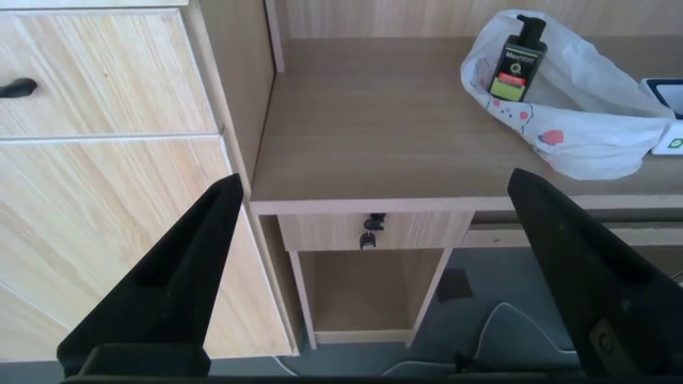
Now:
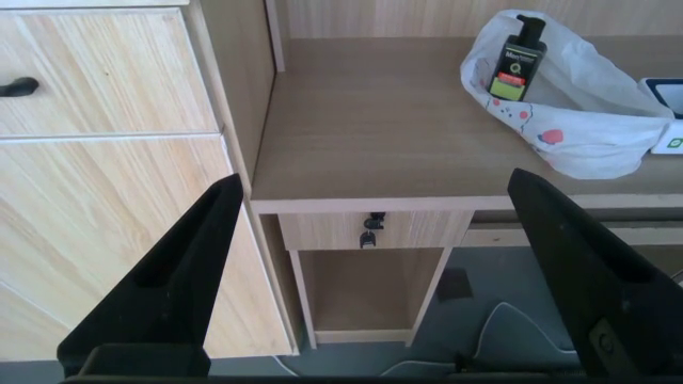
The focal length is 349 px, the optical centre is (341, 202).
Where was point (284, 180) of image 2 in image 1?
[284, 181]
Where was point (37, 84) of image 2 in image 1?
[36, 85]
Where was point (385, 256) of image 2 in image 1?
[385, 257]
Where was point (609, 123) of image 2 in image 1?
[610, 123]
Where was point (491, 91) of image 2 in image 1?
[491, 91]
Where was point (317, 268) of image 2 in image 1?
[317, 269]
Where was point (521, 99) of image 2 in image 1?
[521, 100]
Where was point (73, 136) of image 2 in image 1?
[71, 137]
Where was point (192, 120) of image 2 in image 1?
[191, 121]
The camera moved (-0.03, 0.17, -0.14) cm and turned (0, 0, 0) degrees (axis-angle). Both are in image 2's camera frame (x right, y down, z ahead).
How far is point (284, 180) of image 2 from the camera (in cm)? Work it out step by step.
Same point in image 1: (284, 181)
Lens distortion: small
With the camera's turn undone = (284, 181) rotated by (0, 0, 0) degrees = (284, 181)
Disparity in y = 181 − 180 = 1 px, too small to triangulate
Depth ≈ 49.9 cm
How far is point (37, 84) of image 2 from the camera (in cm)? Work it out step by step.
Same point in image 1: (36, 85)
Lens distortion: small
With the camera's turn undone = (36, 85) rotated by (0, 0, 0) degrees = (36, 85)
Disparity in x = 36 − 37 = -1 px, too small to triangulate
Depth ≈ 34.0 cm
